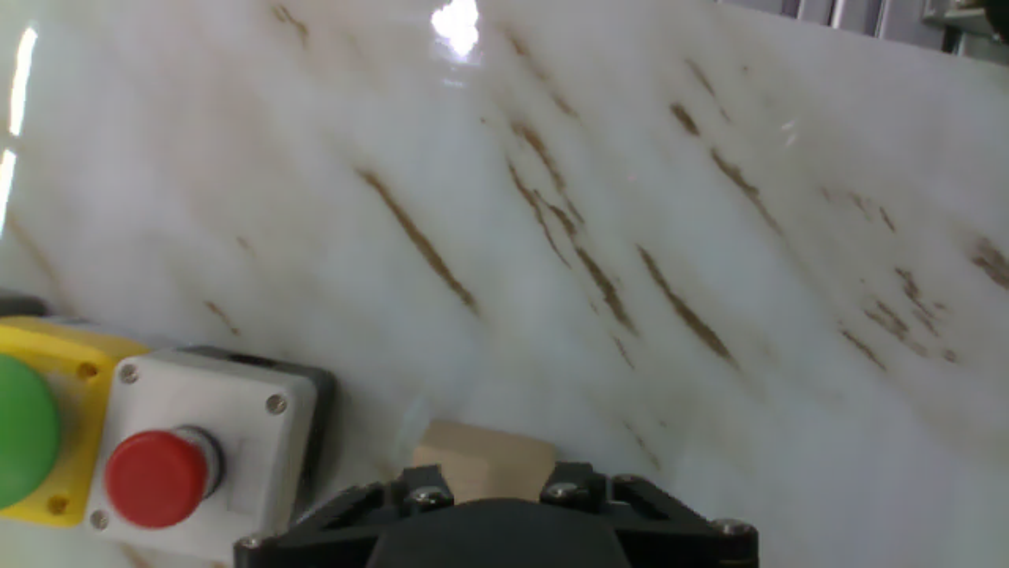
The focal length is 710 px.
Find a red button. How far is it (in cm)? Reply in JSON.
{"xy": [155, 467], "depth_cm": 24.5}
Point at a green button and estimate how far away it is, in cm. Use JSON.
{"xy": [29, 417], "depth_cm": 25.5}
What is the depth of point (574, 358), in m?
0.34
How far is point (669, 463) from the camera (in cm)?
34.2
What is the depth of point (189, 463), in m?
0.25
